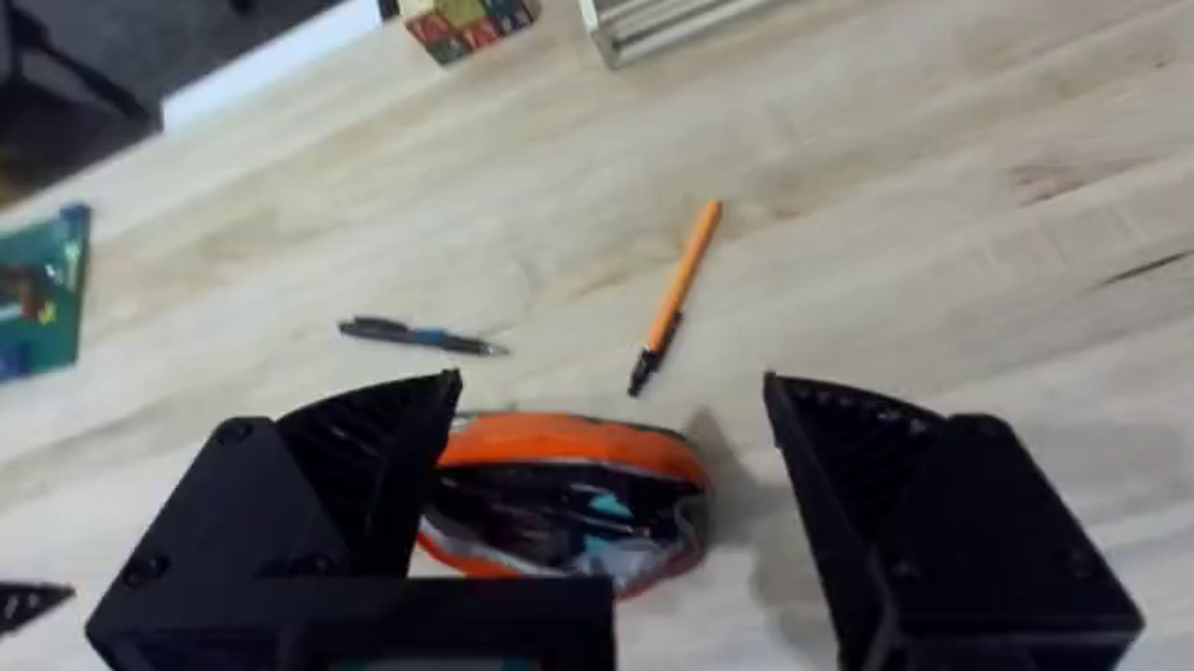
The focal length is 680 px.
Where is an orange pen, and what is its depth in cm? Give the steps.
Location: (665, 325)
Opposite edges: (636, 396), (714, 202)
Size in the image = sqrt((714 - 636)**2 + (396 - 202)**2) = 209 px
True size ~ 14.3 cm
Distance from the camera = focal length * true size / size in the image = 680 * 14.3 / 209 = 46.5 cm
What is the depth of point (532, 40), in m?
0.559
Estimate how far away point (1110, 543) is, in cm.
36.1
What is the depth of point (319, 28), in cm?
102.0
